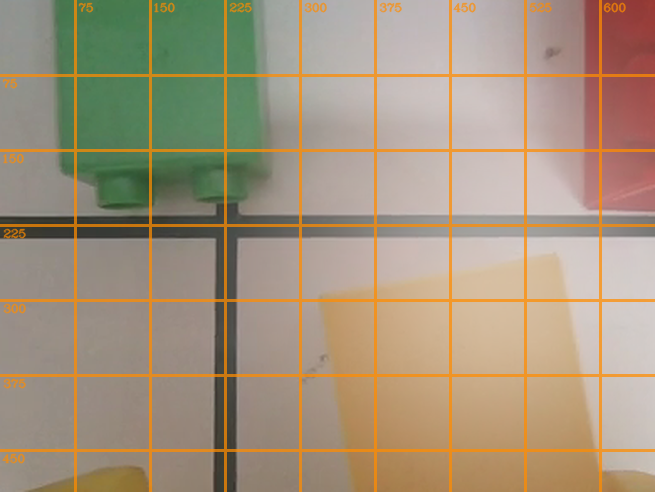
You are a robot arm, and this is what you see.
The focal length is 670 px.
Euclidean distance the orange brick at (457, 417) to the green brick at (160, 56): 7.0cm
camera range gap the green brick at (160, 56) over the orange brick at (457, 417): 2.3cm
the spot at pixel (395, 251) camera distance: 11.6cm
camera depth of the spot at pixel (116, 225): 11.9cm
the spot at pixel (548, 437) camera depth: 8.2cm
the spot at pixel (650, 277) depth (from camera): 11.4cm
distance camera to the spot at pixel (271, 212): 11.8cm
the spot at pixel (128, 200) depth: 10.9cm
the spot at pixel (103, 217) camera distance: 11.9cm
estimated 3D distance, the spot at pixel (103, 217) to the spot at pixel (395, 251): 5.2cm
